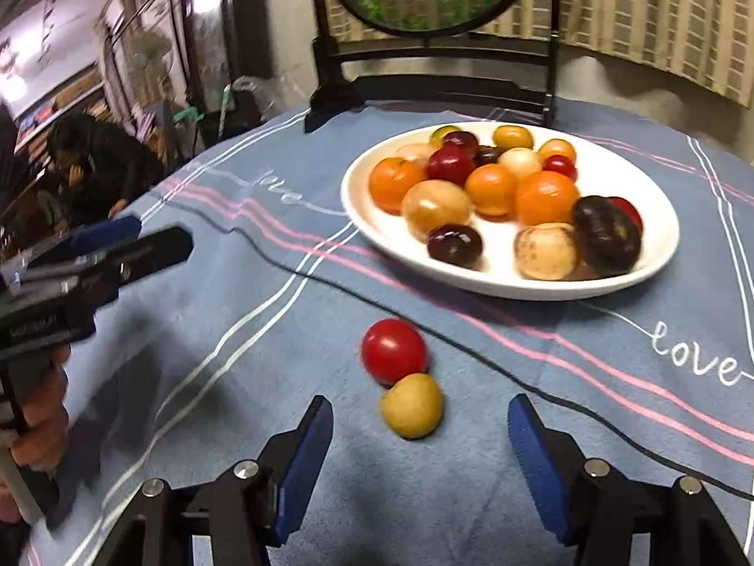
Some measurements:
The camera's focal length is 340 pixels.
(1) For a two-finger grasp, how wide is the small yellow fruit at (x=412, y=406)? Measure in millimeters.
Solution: 26 millimeters
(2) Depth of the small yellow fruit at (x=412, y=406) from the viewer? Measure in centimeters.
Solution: 13.2 centimeters
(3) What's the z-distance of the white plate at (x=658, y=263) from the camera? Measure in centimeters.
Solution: 15.6 centimeters
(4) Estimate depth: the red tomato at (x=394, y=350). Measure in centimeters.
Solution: 14.8 centimeters
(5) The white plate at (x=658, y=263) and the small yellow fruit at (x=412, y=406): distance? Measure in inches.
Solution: 6.0 inches
